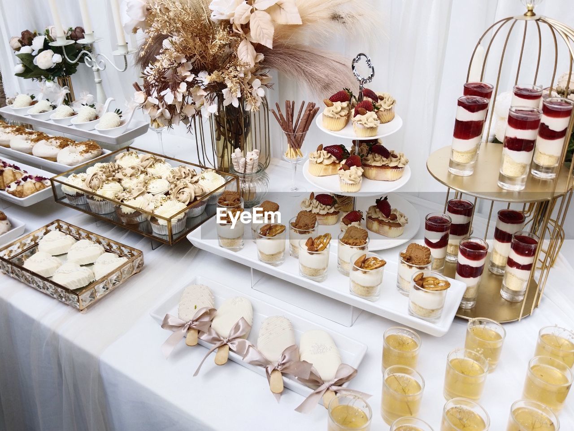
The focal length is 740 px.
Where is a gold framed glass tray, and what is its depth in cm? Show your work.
Pixel: (143, 215)
Edge pixels: (53, 193), (215, 208)
Size in pixels = √((215 − 53)² + (208 − 193)²) = 163 px
Actual size ≈ 27.7 cm
Distance from the camera = focal length × actual size ÷ size in pixels = 740 × 27.7 ÷ 163 = 125.8 cm
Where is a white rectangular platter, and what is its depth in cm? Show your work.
Pixel: (338, 280)
Edge pixels: (187, 237), (453, 315)
Size in pixels = √((453 − 187)² + (315 − 237)²) = 277 px
Actual size ≈ 40.5 cm
Distance from the camera = focal length × actual size ÷ size in pixels = 740 × 40.5 ÷ 277 = 108.2 cm
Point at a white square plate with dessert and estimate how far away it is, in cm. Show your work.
Pixel: (260, 314)
Edge pixels: (158, 305), (362, 360)
Size in pixels = √((362 − 158)² + (360 − 305)²) = 211 px
Actual size ≈ 30.1 cm
Distance from the camera = focal length × actual size ÷ size in pixels = 740 × 30.1 ÷ 211 = 105.6 cm
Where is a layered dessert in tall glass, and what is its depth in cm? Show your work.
Pixel: (518, 147)
Edge pixels: (510, 189), (527, 107)
Size in pixels = √((527 − 510)² + (189 − 107)²) = 84 px
Actual size ≈ 10.8 cm
Distance from the camera = focal length × actual size ÷ size in pixels = 740 × 10.8 ÷ 84 = 95.1 cm
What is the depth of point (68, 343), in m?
1.073
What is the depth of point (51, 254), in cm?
120.3
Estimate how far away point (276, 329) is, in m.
1.040
